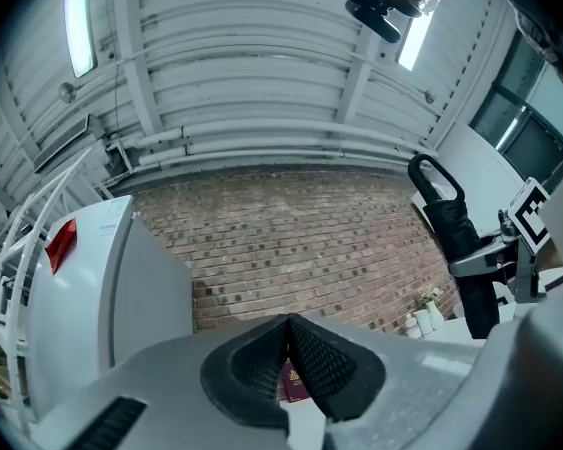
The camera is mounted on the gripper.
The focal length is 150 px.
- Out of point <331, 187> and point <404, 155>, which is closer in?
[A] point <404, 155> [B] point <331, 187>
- B
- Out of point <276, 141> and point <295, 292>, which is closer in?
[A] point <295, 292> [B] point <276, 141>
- A
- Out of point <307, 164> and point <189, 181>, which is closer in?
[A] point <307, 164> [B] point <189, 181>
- B
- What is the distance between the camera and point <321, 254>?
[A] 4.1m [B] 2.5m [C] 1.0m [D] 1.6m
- C
